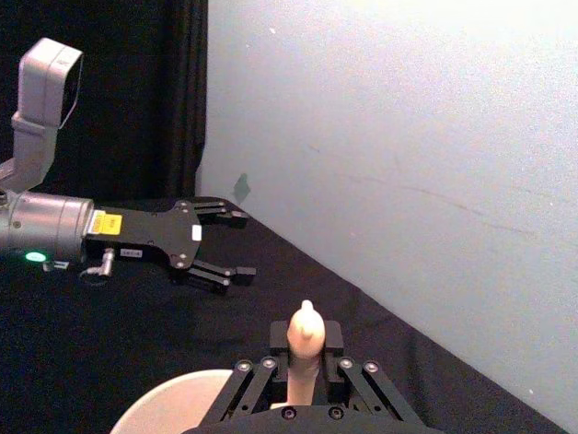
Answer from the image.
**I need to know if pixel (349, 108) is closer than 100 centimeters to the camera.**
Yes.

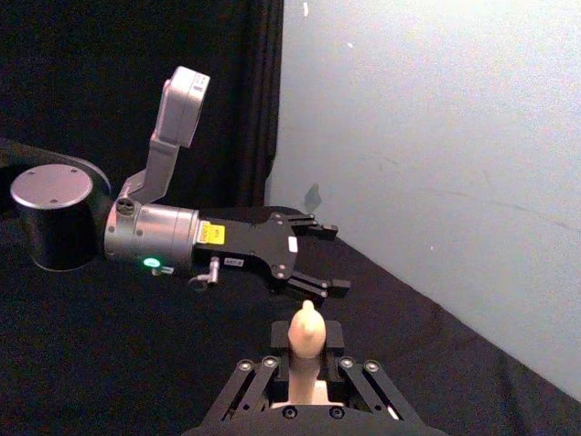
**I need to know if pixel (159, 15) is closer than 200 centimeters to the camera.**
Yes.

